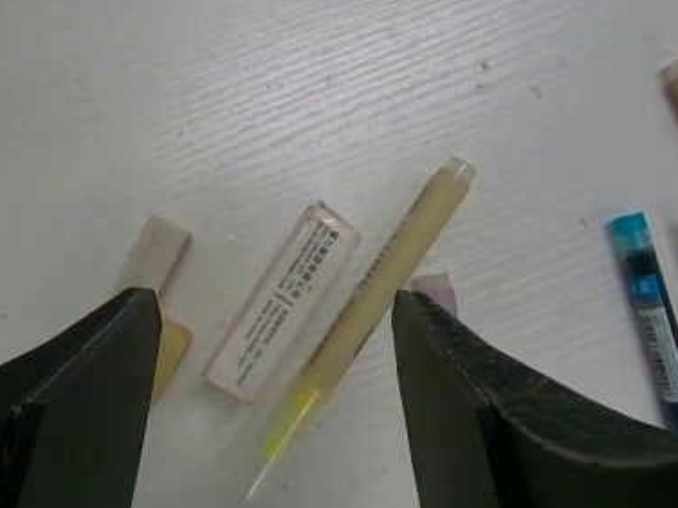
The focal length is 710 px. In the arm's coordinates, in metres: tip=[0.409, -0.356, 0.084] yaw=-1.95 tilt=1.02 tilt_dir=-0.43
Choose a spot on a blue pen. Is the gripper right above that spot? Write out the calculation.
Blue pen: pixel (630, 227)
Where the gripper would land: (268, 307)
Error right in the image ≈ 0.113 m
Error up in the image ≈ 0.024 m
Image right, in the arm's axes = (cos(yaw), sin(yaw)) = (cos(-1.95), sin(-1.95)) = (-0.370, -0.929)
Image up, in the arm's axes = (-sin(yaw), cos(yaw)) = (0.929, -0.370)
Move = error right × image right + error up × image up = 0.113 × (-0.370, -0.929) + 0.024 × (0.929, -0.370) = (-0.020, -0.114) m
Target = tip + move = (0.409, -0.356) + (-0.020, -0.114) = (0.389, -0.470) m
Length of the move = √((-0.020)² + (-0.114)²) = 0.116 m
Lined up (within 0.02 m)? 0.116 ≥ 0.02, so no
